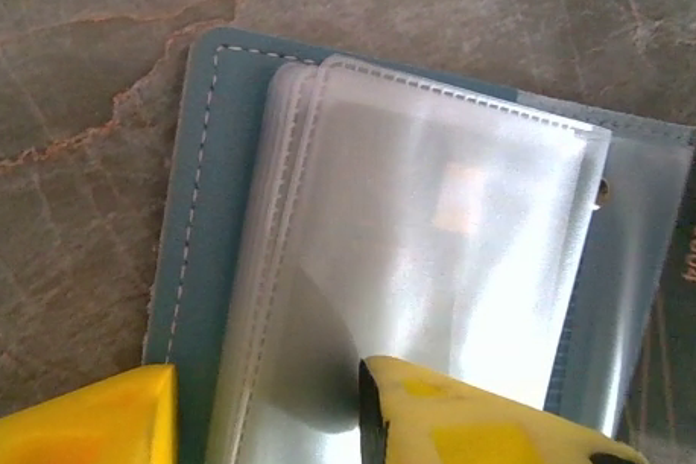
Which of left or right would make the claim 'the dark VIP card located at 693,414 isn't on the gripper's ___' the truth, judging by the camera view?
Left
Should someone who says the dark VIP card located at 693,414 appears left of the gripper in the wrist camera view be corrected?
Yes
